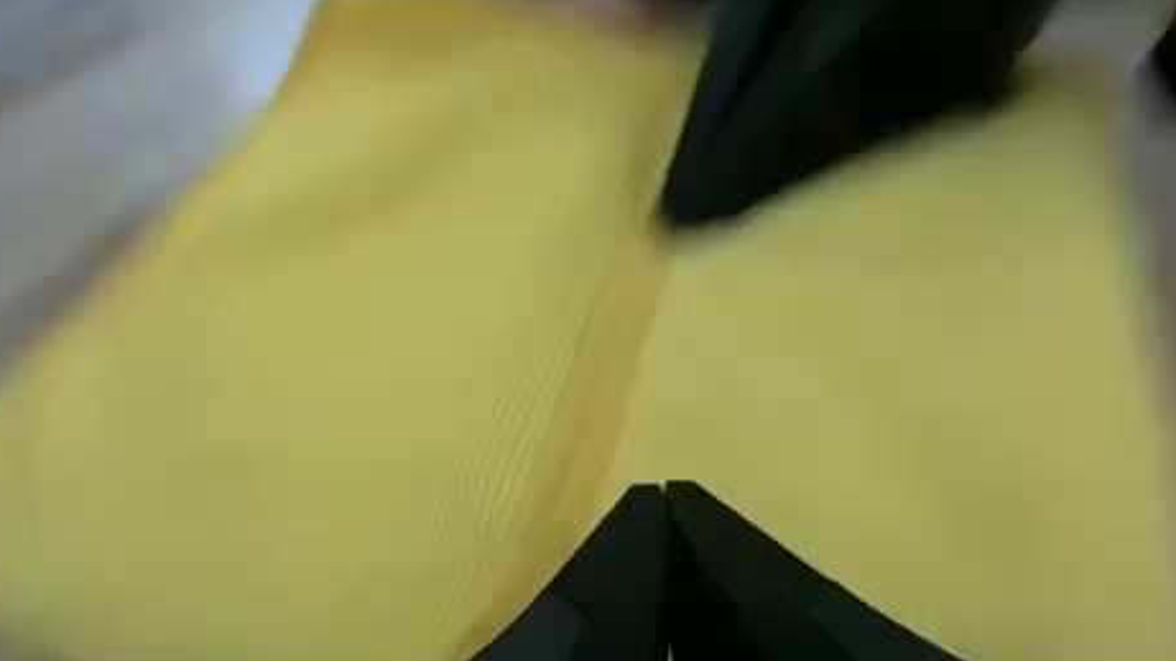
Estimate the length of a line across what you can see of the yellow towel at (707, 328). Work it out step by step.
Real size ~ 22.8 cm
Edge pixels: (53, 333), (1147, 326)
Size in pixels = sqrt((1147 - 53)**2 + (333 - 326)**2) = 1094 px
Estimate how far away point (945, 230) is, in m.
0.180
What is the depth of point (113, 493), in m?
0.152
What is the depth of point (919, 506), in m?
0.136
